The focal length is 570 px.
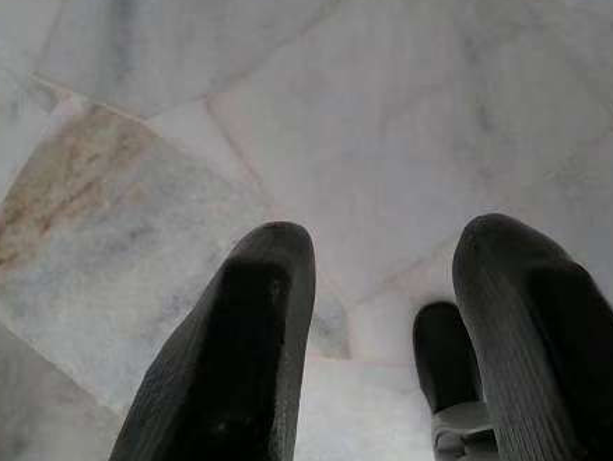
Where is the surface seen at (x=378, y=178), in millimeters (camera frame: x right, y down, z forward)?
(87, -62, 680)

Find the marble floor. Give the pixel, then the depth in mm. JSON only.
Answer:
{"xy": [356, 49], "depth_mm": 688}

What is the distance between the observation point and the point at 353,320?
0.681 m

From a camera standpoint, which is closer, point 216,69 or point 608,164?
point 608,164

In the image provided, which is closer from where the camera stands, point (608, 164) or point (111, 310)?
point (608, 164)

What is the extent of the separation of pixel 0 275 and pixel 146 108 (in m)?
0.291

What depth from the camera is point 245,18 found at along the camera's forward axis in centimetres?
71.4

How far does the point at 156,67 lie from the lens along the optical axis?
28.94 inches

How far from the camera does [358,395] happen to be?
0.678 meters

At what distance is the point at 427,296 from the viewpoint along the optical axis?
66.6 cm

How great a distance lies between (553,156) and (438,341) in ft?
0.828

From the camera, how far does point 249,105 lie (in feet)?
2.332

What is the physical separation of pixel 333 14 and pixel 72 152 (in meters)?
0.379

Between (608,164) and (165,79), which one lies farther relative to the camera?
(165,79)

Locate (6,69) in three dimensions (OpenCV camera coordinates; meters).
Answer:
(-0.399, -0.215, 0.779)

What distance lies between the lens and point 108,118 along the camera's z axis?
74.7 cm

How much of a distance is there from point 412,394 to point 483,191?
0.251 m

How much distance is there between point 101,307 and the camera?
74.5 cm
